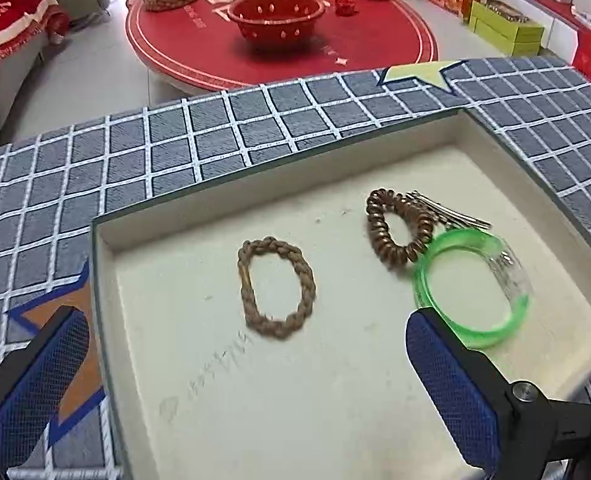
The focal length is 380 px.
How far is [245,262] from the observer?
22.6 centimetres

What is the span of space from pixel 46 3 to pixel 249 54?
5.127ft

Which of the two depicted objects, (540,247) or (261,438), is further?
(540,247)

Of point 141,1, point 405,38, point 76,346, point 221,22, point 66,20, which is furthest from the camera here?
point 66,20

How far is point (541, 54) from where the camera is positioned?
1508mm

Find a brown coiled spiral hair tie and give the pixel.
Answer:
(398,226)

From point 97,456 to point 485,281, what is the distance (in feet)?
0.810

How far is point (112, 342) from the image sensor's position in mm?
181

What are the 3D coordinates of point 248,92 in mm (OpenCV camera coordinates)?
(-44, -143, 350)

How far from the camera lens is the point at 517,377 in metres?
0.184

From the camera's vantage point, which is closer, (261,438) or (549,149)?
(261,438)

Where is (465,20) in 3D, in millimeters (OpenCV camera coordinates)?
(988, -1167, 1716)

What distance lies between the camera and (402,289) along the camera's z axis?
0.722 ft

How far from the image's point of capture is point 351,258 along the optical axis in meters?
0.234

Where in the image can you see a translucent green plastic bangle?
[470, 288]

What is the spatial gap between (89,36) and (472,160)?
2279 mm

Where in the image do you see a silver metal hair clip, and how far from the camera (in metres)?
(449, 215), 0.247 metres

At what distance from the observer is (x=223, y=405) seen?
0.596ft

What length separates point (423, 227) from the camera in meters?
0.227

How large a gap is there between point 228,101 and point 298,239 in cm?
17.5

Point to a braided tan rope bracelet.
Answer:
(275, 288)
